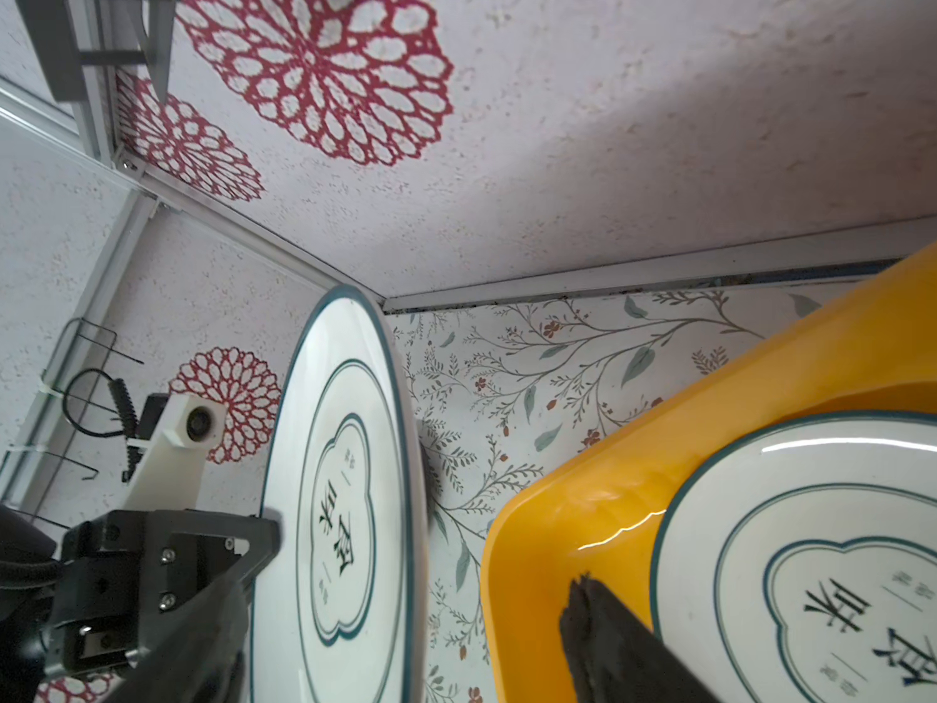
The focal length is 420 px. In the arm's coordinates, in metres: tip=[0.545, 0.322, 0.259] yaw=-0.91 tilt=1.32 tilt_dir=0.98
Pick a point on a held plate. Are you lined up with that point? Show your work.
Held plate: at (342, 520)
Spot straight below the gripper: (759, 670)
Error right in the image ≈ -0.076 m
Error up in the image ≈ 0.047 m
Image right, in the arm's axes = (cos(yaw), sin(yaw)) = (cos(-0.91), sin(-0.91)) = (0.614, -0.790)
Image up, in the arm's axes = (-sin(yaw), cos(yaw)) = (0.790, 0.614)
Move = error right · image right + error up · image up = -0.076 · (0.614, -0.790) + 0.047 · (0.790, 0.614) = (-0.010, 0.089) m
Goal = tip + move = (0.545, 0.322) + (-0.010, 0.089) = (0.535, 0.411) m
Distance to move = √((-0.010)² + 0.089²) = 0.090 m
Lined up (within 0.02 m)? 0.090 ≥ 0.02, so no
